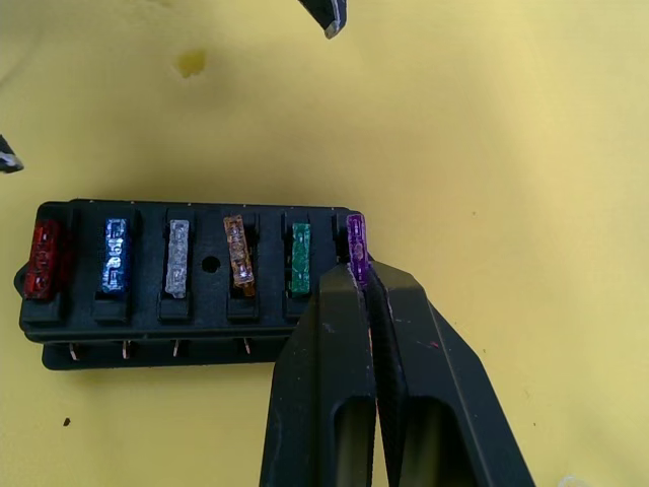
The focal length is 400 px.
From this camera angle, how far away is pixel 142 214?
111 millimetres

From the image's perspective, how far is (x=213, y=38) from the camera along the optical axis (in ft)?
0.496

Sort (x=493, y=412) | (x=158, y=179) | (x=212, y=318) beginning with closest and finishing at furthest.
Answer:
(x=493, y=412)
(x=212, y=318)
(x=158, y=179)

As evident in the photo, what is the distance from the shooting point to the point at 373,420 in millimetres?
60

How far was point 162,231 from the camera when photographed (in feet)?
0.361

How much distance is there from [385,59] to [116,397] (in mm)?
154

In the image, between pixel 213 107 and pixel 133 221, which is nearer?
pixel 133 221

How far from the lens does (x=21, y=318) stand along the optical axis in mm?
94

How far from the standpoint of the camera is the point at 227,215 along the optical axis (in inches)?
4.43

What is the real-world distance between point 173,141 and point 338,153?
2.29 inches

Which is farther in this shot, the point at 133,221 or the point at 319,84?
the point at 319,84

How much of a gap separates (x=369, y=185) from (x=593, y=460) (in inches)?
4.73

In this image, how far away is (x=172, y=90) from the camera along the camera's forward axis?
0.144m

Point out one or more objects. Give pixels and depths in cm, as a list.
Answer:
- purple fuse (355, 234): 11.0 cm

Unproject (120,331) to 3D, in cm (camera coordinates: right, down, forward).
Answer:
(-5.0, 2.1, 10.0)

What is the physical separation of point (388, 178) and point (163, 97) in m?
0.086

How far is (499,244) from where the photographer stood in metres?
0.149

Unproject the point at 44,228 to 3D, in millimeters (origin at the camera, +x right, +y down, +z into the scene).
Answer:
(-69, -4, 99)
